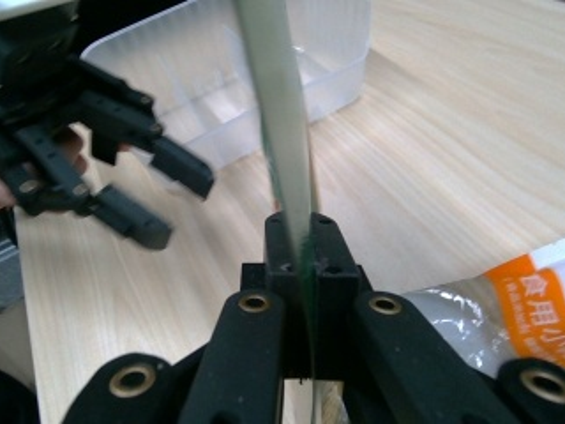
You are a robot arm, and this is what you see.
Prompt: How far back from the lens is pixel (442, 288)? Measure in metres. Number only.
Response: 0.213

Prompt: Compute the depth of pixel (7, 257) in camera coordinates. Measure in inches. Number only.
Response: 46.7

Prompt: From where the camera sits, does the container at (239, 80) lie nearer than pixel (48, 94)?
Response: No.

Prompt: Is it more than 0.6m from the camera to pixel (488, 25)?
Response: No.

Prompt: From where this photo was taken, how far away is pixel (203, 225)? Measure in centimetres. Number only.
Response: 31.6

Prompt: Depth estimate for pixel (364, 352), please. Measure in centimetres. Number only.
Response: 6.5

